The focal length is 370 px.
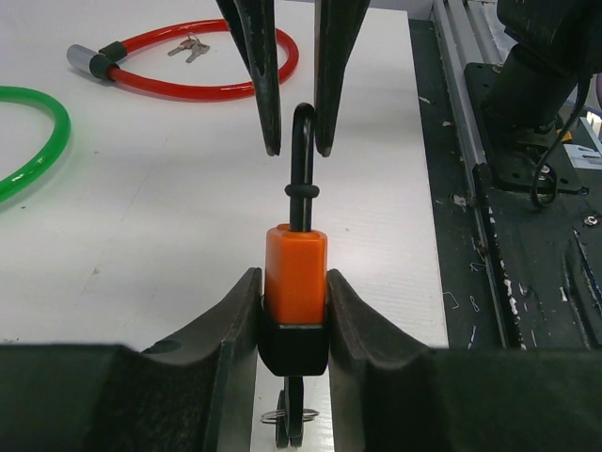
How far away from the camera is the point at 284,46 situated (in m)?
0.45

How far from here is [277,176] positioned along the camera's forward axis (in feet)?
1.02

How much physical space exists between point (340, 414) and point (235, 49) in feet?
1.48

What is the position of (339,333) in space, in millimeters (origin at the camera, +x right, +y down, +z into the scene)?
(9, 25, 89)

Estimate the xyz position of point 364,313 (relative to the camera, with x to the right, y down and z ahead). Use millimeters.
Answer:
(16, 22, 97)

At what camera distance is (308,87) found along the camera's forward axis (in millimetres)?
397

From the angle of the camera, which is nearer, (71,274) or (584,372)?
(584,372)

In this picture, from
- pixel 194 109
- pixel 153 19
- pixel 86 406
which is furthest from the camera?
pixel 153 19

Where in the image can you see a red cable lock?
(208, 56)

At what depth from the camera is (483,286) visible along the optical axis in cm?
27.1

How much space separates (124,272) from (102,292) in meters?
0.02

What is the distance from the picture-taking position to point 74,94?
37.5 centimetres

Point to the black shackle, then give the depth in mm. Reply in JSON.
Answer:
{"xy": [303, 141], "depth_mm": 112}

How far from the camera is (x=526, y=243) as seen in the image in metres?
0.27

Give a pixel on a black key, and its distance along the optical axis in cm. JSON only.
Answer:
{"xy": [293, 414], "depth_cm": 12.1}

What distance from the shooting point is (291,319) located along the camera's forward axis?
0.348ft

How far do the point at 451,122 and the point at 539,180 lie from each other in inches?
4.91

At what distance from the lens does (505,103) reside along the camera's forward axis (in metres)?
0.34

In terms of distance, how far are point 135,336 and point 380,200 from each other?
204 millimetres

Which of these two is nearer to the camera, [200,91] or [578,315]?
[578,315]
